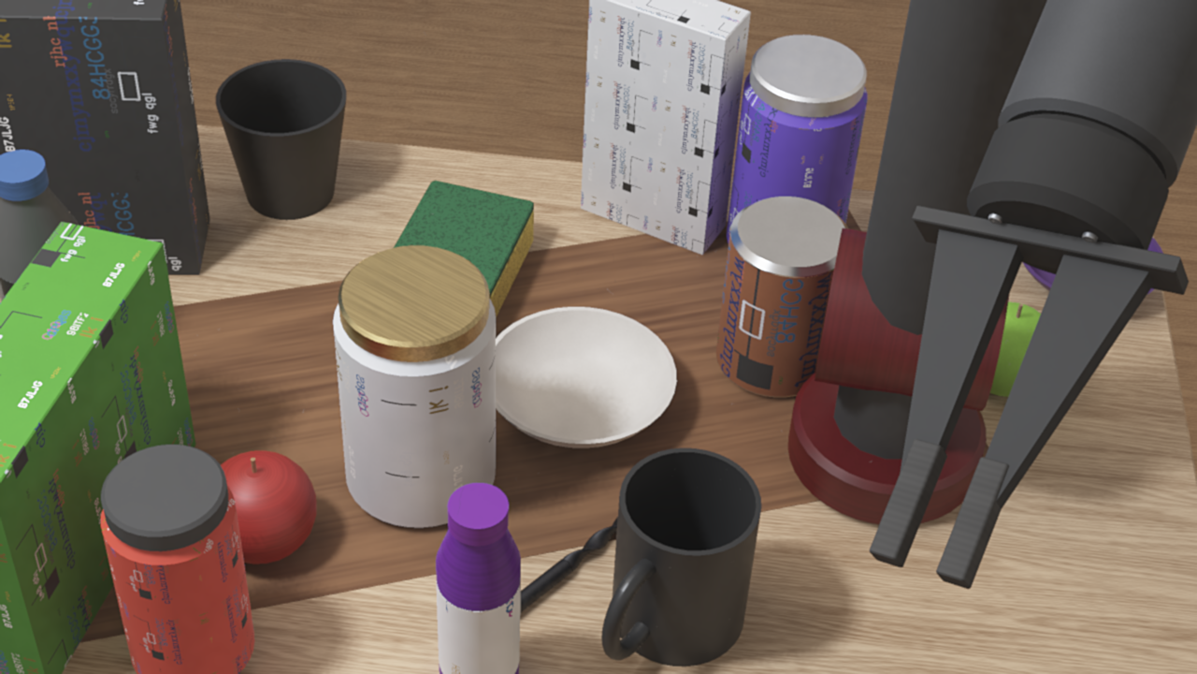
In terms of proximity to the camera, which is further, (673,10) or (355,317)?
(673,10)

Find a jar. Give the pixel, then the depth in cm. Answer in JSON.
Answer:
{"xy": [178, 563], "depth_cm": 89.4}

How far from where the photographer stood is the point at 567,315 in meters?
1.164

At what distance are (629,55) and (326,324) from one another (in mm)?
263

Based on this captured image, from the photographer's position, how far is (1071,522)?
1089 millimetres

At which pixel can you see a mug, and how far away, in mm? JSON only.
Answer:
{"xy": [675, 584], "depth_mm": 953}

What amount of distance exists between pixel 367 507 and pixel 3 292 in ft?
0.819

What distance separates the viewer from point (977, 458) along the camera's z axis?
42.48 inches

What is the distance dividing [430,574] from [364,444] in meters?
0.085

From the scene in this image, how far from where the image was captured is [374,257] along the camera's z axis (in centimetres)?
101.0

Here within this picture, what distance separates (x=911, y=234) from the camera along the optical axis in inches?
37.07

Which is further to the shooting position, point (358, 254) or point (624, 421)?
point (358, 254)

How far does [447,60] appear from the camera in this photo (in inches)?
113.32

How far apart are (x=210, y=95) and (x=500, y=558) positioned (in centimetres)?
201.6

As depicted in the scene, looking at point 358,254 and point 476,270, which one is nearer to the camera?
point 476,270

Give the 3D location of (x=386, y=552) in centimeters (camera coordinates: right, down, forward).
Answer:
(-12.2, 12.4, 105.0)

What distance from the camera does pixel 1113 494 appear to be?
3.631ft

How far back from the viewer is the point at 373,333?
96.6 centimetres

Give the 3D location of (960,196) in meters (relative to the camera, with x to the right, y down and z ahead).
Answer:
(0.182, -0.071, 0.912)
